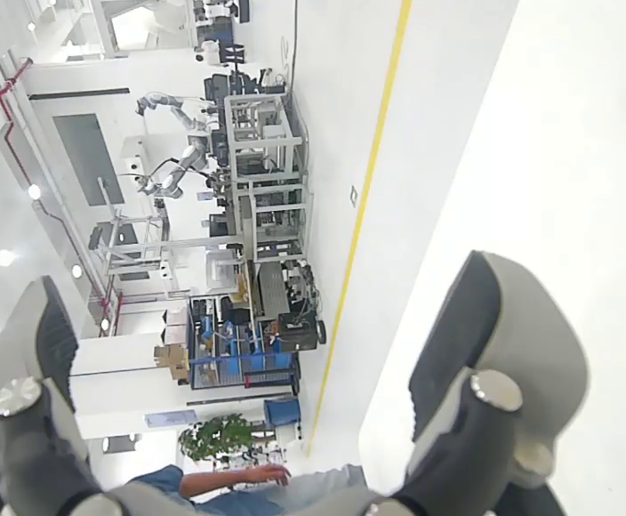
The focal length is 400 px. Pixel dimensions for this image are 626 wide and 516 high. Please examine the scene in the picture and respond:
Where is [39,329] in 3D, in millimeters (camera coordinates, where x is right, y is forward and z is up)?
(-67, 87, -18)

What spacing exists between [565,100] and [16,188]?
6.37 m

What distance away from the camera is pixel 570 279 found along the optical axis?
0.30 m

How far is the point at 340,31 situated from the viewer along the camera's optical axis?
279.1cm

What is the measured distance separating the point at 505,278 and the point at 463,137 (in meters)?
1.69

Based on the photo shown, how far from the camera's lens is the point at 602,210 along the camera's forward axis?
272mm

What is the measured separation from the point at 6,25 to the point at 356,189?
4686 mm

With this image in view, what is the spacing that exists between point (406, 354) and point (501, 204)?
0.27 meters

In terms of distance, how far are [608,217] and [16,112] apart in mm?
6609

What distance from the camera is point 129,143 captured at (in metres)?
5.40

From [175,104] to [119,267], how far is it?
8.252ft

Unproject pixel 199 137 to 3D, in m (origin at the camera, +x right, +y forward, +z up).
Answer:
(-1.265, 4.148, 1.313)

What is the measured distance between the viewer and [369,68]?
2.42 meters

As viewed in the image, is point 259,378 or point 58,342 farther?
point 259,378

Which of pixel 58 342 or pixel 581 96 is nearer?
pixel 58 342

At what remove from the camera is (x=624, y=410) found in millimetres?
274

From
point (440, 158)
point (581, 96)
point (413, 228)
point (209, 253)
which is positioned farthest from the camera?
point (209, 253)

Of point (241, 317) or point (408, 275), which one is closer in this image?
point (408, 275)

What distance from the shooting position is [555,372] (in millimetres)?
88

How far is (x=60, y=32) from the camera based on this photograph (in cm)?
524.6

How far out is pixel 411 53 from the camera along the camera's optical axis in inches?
76.90

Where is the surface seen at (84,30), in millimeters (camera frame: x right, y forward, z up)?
(-3470, 5419, 3446)

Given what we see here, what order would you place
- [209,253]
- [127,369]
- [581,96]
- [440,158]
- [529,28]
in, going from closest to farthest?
[581,96] → [529,28] → [440,158] → [209,253] → [127,369]
